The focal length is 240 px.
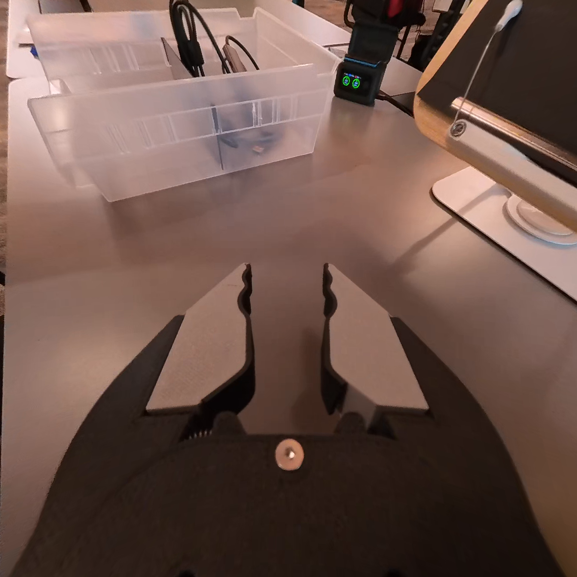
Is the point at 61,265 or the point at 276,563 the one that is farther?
the point at 61,265

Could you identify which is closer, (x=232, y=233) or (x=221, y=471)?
(x=221, y=471)

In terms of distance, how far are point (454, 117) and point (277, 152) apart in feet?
0.63

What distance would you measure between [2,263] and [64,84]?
1.16m

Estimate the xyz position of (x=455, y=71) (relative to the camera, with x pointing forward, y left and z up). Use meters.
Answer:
(0.223, -0.154, 0.200)

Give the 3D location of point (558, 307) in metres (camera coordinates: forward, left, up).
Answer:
(0.233, -0.260, -0.019)

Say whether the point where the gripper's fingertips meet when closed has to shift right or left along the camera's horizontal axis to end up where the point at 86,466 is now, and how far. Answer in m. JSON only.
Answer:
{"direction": "left", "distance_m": 0.042}

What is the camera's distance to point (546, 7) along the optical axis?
18.2 centimetres

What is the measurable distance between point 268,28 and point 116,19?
19.0 cm

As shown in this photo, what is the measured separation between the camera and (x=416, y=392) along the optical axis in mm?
66

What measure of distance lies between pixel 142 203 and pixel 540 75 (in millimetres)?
374

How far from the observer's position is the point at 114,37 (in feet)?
1.00

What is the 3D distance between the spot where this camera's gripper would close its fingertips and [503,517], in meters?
0.13

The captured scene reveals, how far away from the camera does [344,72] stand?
412mm

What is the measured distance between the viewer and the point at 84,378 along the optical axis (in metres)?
0.17

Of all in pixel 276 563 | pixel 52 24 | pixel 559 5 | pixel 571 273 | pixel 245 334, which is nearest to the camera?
pixel 276 563

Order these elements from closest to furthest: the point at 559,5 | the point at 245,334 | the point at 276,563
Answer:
the point at 276,563 → the point at 245,334 → the point at 559,5

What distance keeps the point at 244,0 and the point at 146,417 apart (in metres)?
1.19

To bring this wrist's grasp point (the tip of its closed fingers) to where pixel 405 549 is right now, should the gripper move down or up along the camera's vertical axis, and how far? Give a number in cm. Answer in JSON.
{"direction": "down", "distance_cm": 5.6}

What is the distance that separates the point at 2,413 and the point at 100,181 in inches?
8.12

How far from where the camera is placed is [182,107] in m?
0.22

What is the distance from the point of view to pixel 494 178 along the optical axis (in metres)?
0.21

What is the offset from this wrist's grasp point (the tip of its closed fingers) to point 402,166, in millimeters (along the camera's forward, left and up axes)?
(190, -162, 159)

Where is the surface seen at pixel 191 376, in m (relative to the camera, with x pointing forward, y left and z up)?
(0.070, 0.028, -0.025)

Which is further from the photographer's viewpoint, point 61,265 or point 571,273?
point 571,273

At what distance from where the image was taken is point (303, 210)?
0.28 meters

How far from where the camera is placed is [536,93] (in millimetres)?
189
